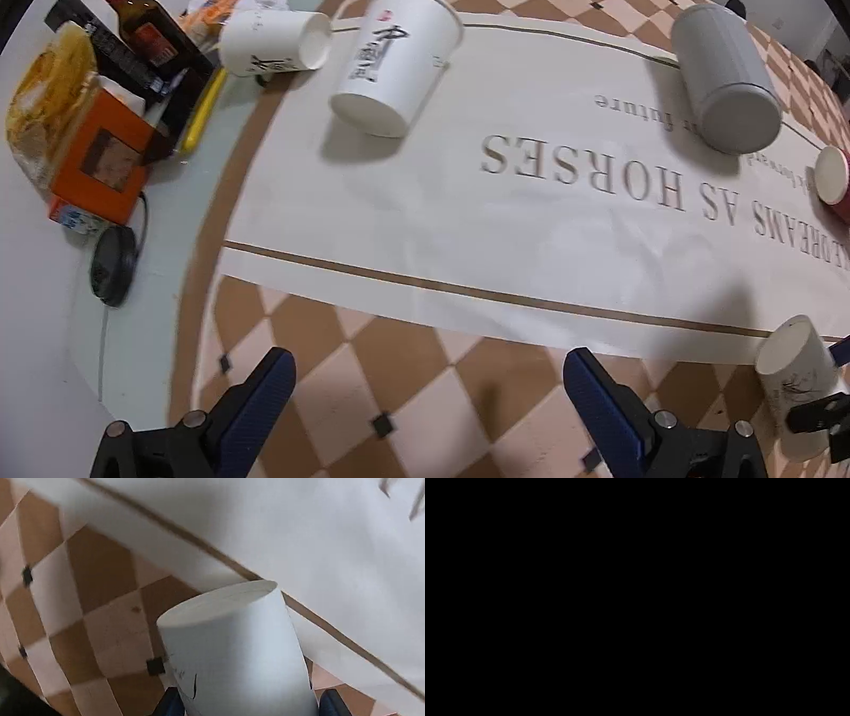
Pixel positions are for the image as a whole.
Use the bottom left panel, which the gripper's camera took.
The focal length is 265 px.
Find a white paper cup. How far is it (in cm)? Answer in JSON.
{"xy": [241, 690], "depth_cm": 8.8}
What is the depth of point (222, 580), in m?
0.131
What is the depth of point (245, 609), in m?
0.084
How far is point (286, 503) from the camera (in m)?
0.111
